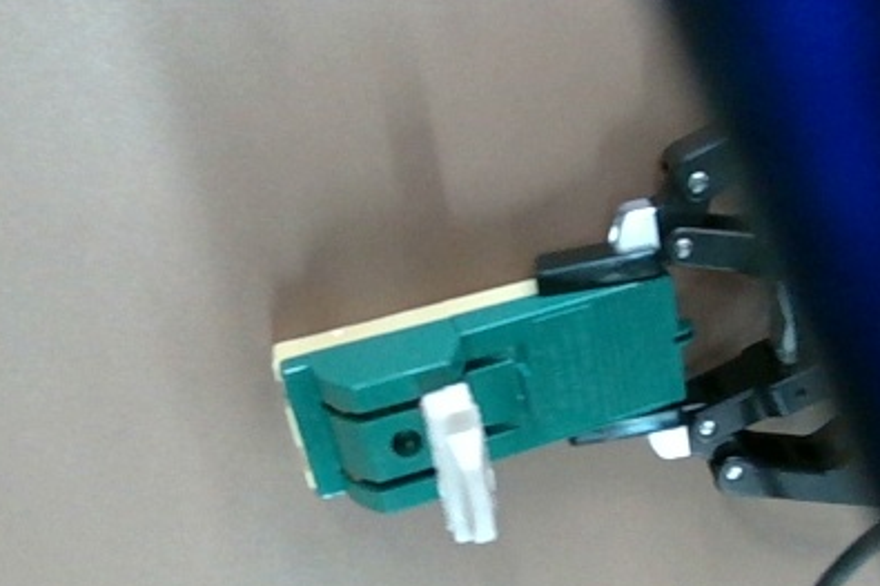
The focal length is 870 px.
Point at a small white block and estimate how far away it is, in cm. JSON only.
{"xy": [451, 411], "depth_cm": 21.0}
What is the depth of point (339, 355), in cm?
24.7
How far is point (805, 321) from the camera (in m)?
0.243
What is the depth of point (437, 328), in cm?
25.2
